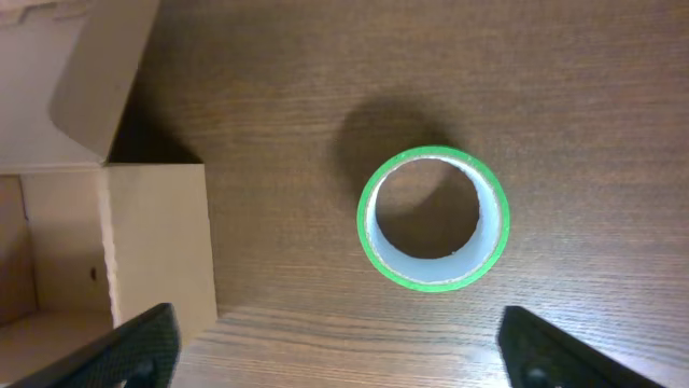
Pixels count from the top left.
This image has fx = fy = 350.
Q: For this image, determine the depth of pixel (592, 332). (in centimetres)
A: 24.7 centimetres
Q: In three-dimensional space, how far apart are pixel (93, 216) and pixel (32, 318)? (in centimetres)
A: 10.8 centimetres
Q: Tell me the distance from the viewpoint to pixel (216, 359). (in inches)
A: 12.0 inches
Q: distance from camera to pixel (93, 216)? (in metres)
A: 0.313 metres
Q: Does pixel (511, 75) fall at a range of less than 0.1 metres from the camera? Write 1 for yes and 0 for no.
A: 0
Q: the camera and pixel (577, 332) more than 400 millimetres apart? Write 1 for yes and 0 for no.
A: 0
